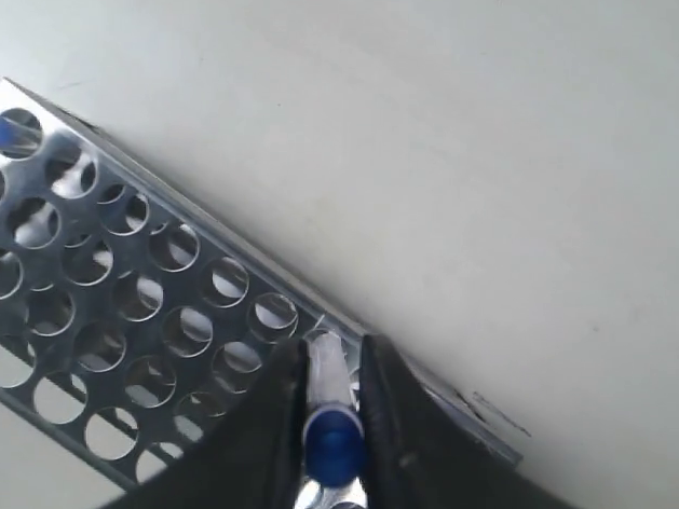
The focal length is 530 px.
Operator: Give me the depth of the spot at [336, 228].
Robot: Roughly 31.6 centimetres from the viewpoint.
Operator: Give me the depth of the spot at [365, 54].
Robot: Roughly 31.3 centimetres from the viewpoint.
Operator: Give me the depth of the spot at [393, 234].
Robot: Roughly 31.8 centimetres from the viewpoint.
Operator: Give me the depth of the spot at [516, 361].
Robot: Roughly 32.3 centimetres from the viewpoint.
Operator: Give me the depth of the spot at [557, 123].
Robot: Roughly 32.0 centimetres from the viewpoint.
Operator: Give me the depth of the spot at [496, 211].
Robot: Roughly 32.0 centimetres from the viewpoint.
